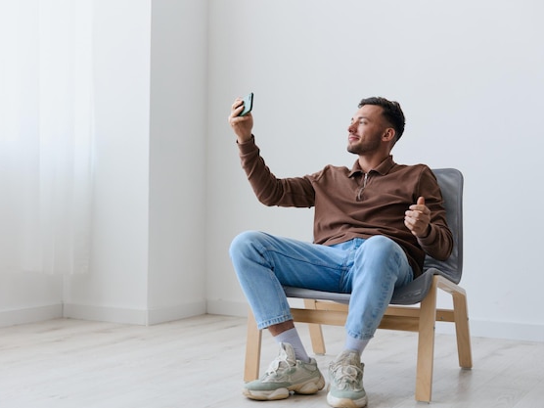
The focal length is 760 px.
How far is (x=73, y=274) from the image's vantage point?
11.7 feet

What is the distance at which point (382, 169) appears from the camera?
235cm

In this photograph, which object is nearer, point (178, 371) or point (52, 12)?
point (178, 371)

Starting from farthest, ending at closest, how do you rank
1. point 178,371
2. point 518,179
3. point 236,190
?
point 236,190 → point 518,179 → point 178,371

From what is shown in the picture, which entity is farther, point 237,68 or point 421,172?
point 237,68

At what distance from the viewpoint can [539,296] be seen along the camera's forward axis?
3148 millimetres

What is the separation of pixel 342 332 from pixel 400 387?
1138 mm

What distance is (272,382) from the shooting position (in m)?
2.02

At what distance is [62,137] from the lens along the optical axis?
3.46 m

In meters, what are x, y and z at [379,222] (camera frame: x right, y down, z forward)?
(0.32, 0.06, 2.27)

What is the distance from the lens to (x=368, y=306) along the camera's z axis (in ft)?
6.50

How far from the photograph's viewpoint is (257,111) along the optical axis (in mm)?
3800

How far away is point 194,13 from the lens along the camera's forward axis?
150 inches

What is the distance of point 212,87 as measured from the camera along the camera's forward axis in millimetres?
3917

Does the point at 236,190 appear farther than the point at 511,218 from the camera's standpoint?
Yes

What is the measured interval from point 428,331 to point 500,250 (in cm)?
128

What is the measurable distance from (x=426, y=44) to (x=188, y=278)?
158 centimetres

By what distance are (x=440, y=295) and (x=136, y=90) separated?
1650mm

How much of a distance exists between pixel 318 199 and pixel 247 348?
52 cm

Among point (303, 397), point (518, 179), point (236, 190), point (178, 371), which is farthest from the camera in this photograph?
point (236, 190)

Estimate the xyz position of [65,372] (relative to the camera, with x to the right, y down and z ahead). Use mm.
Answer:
(-644, 524, 2372)

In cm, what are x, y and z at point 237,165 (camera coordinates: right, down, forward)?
(-18, -19, 385)

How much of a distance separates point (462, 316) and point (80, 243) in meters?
1.87
